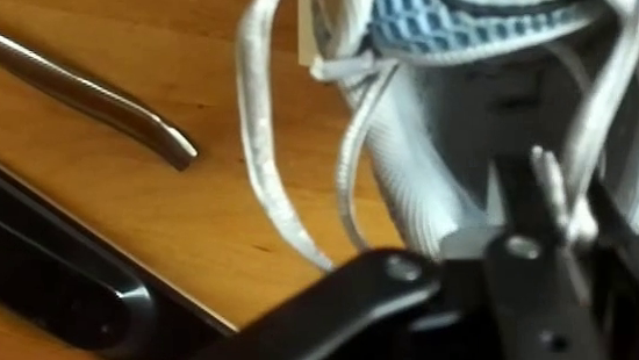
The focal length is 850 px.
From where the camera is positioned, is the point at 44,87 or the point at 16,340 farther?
the point at 16,340

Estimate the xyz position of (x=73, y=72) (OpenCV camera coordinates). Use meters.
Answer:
(-0.097, -0.043, 0.345)

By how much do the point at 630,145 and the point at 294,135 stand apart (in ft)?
0.669

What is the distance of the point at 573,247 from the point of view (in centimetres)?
14.5

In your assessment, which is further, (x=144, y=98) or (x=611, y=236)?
(x=144, y=98)

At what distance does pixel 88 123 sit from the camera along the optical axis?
14.15 inches

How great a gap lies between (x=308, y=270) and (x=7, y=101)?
0.480ft

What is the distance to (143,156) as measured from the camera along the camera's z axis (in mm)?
366

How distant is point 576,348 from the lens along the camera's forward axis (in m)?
0.096

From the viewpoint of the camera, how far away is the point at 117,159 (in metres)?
0.368

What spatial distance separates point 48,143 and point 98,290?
0.217 ft

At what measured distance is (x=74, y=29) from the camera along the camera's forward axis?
13.20 inches

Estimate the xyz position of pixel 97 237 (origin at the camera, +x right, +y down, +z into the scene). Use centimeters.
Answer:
(-9.6, 2.4, 38.1)

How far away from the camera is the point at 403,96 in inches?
6.84

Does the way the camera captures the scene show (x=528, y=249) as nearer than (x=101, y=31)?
Yes

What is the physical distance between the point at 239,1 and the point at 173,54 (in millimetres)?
36

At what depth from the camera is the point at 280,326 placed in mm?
109

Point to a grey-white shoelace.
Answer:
(600, 123)
